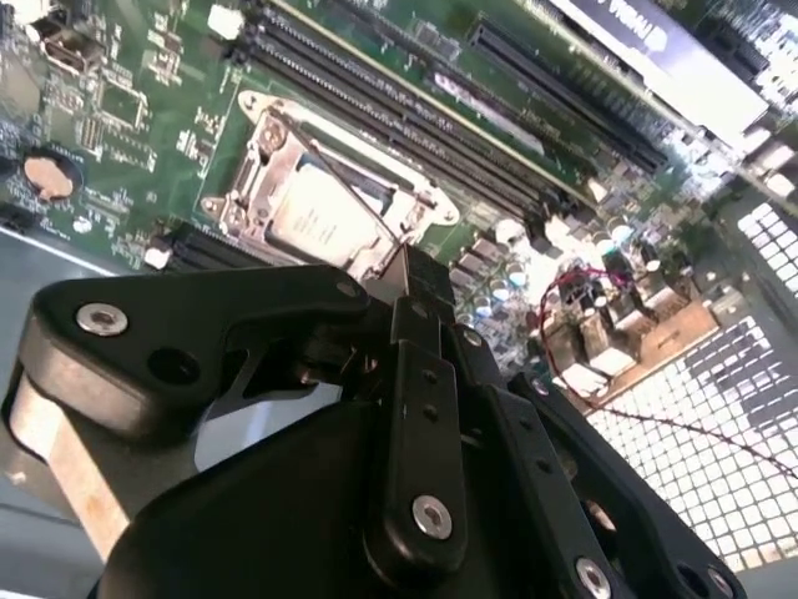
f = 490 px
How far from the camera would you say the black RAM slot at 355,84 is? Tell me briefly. The range from the camera to the black RAM slot at 355,84 is 7.1 inches.
